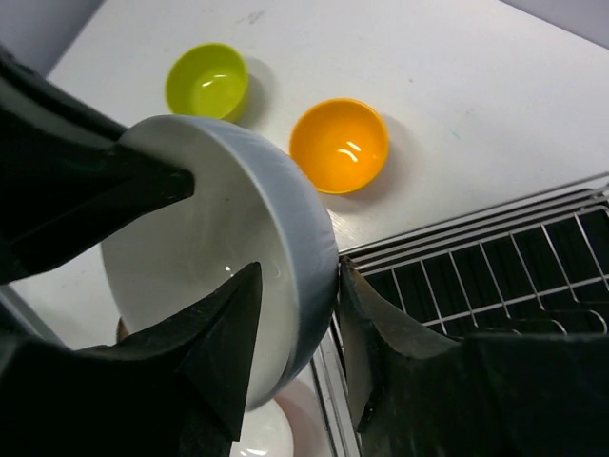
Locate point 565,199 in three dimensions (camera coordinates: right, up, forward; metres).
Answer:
(0.256, 0.027, 0.374)

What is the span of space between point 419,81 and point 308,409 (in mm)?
418

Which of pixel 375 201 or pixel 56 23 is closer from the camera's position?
pixel 375 201

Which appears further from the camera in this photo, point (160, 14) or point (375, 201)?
point (160, 14)

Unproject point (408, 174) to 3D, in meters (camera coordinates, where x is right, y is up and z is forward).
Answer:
(0.116, 0.062, 0.449)

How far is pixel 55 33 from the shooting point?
60.7cm

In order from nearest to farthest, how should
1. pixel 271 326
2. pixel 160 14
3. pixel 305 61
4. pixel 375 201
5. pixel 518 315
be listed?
pixel 271 326 < pixel 518 315 < pixel 375 201 < pixel 305 61 < pixel 160 14

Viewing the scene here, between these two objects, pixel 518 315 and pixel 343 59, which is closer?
pixel 518 315

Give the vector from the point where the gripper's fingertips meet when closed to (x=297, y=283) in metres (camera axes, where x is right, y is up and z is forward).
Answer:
(0.001, 0.001, -0.033)

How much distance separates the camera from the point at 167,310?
187 mm

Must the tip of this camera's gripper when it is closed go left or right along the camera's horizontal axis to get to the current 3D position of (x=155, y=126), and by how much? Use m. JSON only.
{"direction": "left", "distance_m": 0.053}

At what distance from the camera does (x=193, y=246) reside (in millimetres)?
199

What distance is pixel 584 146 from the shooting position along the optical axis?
415 millimetres

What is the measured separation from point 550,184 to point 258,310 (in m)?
0.404

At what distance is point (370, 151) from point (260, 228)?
0.275 m

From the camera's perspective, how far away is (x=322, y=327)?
5.27 inches

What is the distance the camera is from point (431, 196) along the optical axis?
1.439 feet

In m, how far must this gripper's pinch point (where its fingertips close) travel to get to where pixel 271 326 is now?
0.043

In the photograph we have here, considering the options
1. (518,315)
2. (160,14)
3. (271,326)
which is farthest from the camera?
(160,14)

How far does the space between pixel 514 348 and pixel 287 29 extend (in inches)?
22.38

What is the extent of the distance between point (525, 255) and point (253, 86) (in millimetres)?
395

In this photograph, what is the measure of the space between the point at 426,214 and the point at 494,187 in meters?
0.082

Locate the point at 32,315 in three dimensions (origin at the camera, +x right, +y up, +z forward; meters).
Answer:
(-0.394, -0.126, 0.521)

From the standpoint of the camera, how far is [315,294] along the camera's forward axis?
0.408ft

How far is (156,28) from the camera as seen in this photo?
1.863 feet

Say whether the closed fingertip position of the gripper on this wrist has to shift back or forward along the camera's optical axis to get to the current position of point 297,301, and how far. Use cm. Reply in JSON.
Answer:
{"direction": "back", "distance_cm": 3.2}

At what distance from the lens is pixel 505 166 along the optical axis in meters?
0.428
